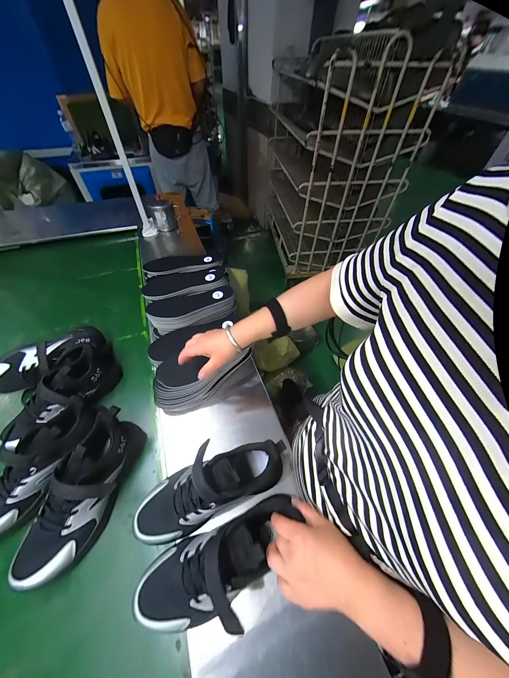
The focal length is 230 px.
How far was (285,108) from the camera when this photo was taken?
165.4 centimetres

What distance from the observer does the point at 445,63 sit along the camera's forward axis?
0.947m

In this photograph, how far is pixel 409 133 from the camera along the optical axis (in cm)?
112.0

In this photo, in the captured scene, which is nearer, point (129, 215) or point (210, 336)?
point (210, 336)

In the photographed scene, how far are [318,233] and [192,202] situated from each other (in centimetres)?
90.0

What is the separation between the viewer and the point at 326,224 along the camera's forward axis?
1392mm

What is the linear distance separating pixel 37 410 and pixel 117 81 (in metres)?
1.576

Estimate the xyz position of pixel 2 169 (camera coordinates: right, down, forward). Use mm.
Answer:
(-1509, -1015, 1385)

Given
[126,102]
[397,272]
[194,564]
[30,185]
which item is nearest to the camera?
[397,272]

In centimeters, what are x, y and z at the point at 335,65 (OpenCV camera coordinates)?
(32.4, -108.6, 91.8)

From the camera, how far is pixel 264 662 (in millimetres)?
297

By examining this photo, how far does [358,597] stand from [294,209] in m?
1.962

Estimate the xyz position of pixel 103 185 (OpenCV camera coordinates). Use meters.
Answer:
(-0.976, -0.995, 1.498)

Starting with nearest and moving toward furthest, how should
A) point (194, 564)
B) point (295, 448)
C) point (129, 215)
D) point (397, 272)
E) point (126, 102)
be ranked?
1. point (397, 272)
2. point (194, 564)
3. point (295, 448)
4. point (129, 215)
5. point (126, 102)

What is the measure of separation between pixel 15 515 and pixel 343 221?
5.563ft

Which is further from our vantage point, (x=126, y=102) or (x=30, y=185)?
(x=30, y=185)

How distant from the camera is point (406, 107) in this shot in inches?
41.87

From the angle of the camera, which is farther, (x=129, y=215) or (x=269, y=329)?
(x=129, y=215)

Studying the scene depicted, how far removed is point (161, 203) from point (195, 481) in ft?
3.100

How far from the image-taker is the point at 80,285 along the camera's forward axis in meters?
0.774

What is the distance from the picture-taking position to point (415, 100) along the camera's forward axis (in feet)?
3.451

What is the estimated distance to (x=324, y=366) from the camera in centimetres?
163.4

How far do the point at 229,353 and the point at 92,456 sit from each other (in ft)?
0.941
